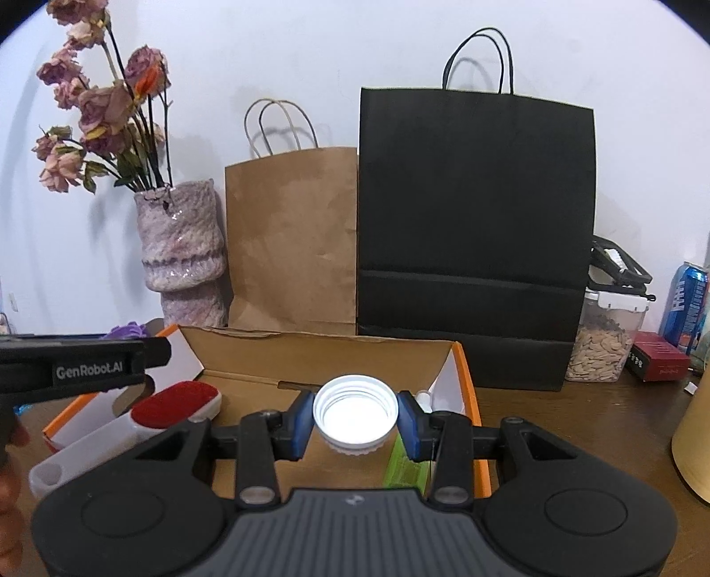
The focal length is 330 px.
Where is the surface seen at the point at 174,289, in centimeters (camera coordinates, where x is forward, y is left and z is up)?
(41.5, 25.8, 4.4)

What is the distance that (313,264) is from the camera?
40.4 centimetres

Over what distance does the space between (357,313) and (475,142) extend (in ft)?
0.756

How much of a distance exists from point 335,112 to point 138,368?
41.7cm

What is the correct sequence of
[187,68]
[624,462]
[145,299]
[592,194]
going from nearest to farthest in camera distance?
1. [624,462]
2. [592,194]
3. [187,68]
4. [145,299]

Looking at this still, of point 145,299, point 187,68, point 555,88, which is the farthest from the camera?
point 145,299

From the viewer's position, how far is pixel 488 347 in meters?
0.352

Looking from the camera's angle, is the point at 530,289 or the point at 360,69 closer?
the point at 530,289

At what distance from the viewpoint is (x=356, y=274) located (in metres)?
0.362

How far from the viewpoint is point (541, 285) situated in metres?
0.311

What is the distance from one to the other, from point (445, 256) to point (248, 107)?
376 mm

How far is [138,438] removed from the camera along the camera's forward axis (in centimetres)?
20.4

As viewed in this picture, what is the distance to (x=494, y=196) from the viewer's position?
11.56 inches

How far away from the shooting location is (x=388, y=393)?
145 millimetres

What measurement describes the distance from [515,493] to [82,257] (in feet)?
3.112

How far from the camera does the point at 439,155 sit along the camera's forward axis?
29.4cm

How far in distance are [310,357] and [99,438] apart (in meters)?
0.234

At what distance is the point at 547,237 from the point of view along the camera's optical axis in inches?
11.46

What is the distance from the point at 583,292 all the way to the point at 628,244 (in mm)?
194

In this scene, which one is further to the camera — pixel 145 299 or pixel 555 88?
pixel 145 299

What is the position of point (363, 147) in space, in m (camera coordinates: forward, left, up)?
(0.309, -0.007, 0.180)

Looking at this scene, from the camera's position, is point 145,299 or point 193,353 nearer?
point 193,353

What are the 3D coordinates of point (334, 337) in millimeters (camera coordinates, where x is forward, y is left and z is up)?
(341, 23, -17)
